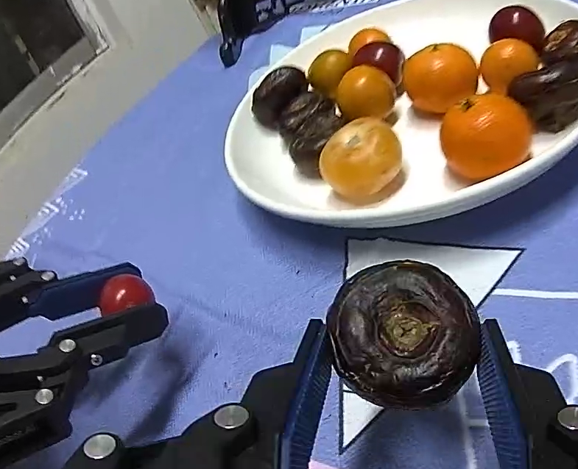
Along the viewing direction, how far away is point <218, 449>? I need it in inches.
2.9 in
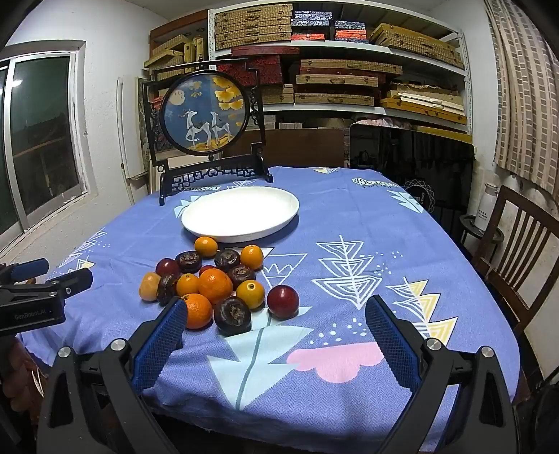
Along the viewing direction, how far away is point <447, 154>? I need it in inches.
45.3 in
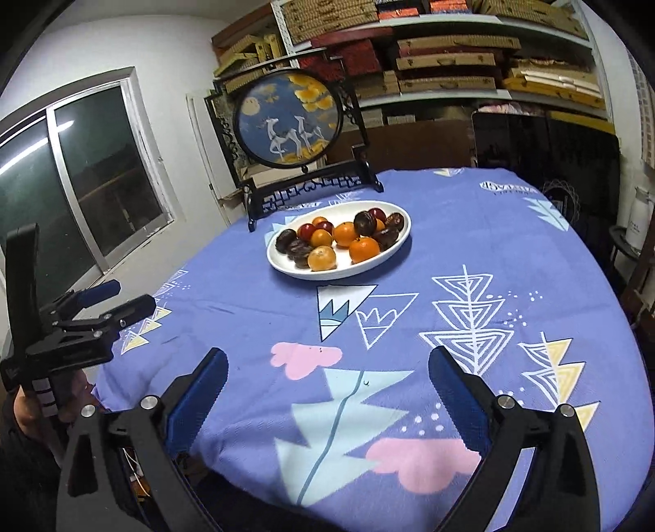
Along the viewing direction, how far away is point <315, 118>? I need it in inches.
23.8 in
